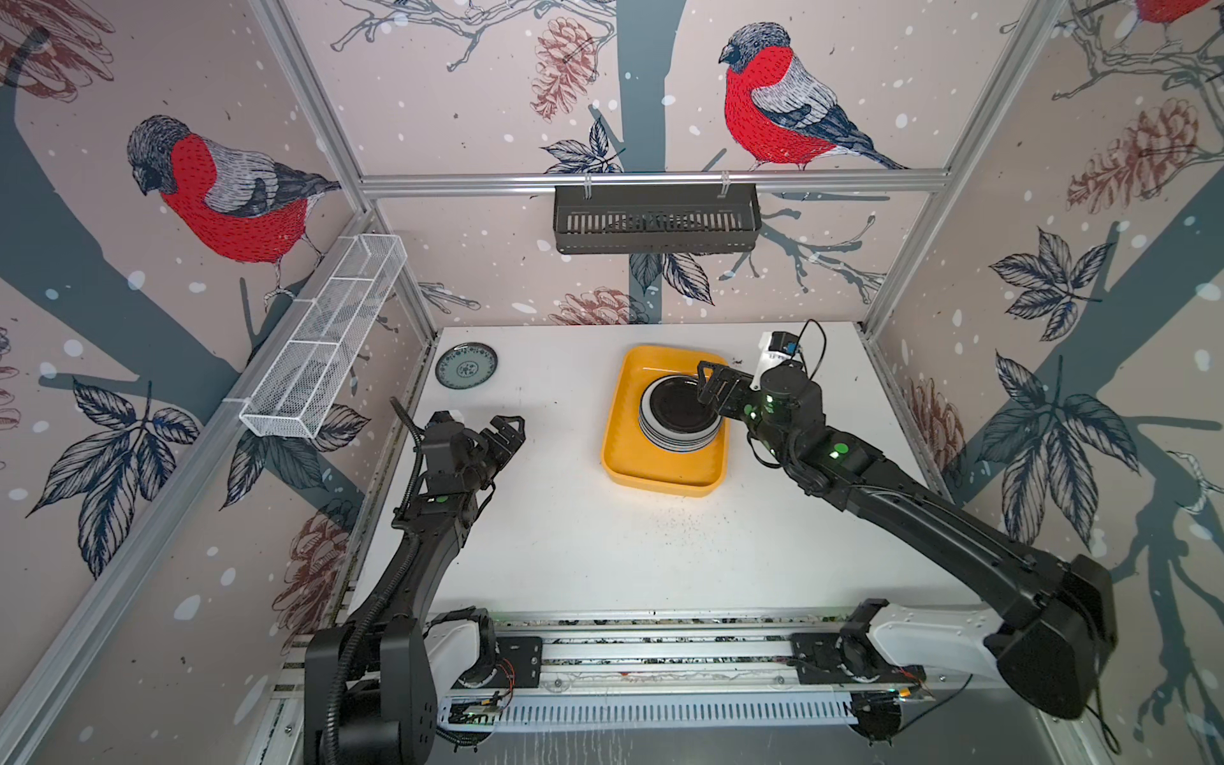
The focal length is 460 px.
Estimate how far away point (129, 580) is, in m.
0.490
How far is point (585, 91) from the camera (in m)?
0.849
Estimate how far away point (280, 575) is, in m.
0.760
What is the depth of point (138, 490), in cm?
54.1
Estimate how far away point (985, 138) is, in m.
0.862
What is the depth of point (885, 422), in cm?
104.1
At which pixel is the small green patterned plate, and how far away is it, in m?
(467, 364), 1.150 m
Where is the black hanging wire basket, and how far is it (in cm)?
(588, 218), 95.3 cm
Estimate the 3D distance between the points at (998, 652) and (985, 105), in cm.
88.0
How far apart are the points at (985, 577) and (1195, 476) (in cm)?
34.7
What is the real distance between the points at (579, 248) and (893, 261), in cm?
75.5
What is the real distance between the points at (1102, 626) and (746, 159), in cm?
85.9
